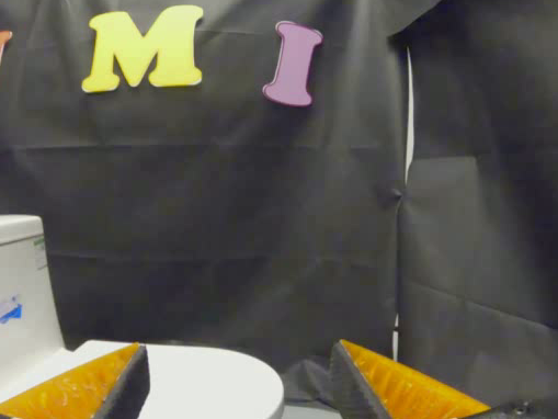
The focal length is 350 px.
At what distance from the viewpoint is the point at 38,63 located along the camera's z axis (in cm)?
91.4

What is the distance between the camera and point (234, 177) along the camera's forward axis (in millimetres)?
1082

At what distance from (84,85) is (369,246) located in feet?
3.58

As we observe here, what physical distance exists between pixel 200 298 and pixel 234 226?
0.31m

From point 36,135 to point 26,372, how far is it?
884 millimetres

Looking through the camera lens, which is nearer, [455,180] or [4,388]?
[4,388]

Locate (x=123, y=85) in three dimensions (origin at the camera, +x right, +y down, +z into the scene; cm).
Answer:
(-48.2, -45.5, 97.3)

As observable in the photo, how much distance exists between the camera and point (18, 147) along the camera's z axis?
95.1cm

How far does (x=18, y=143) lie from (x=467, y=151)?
4.532 feet

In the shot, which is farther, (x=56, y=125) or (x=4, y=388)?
(x=56, y=125)

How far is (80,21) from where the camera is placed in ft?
2.98

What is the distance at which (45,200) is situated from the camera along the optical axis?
1.00 m

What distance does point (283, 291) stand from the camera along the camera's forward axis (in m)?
1.16

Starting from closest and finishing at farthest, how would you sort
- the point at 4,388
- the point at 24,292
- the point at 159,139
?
the point at 4,388
the point at 24,292
the point at 159,139

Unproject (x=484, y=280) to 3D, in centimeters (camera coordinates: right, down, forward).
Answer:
(50.6, 19.4, 74.2)

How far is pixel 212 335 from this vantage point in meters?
1.16

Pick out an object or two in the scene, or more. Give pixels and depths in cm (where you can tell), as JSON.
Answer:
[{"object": "black cloth wall", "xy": [216, 227], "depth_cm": 110.2}, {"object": "toilet lid", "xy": [208, 398]}]

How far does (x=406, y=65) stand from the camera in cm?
93.4
